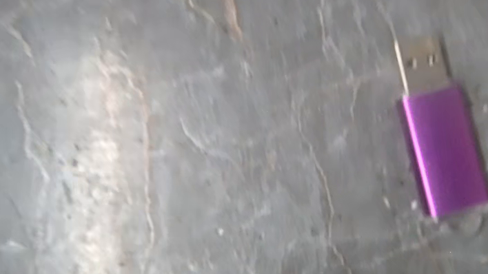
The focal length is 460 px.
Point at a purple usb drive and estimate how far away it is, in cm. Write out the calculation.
Location: (438, 123)
Endpoints: (416, 38), (459, 211)
Apparent size = sqrt((459 - 416)^2 + (211 - 38)^2) = 178 px
True size: about 4.6 cm
Depth = focal length * true size / apparent size = 460 * 4.6 / 178 = 11.9 cm
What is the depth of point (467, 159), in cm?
12.3
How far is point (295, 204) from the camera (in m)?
0.131
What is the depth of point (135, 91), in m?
0.137
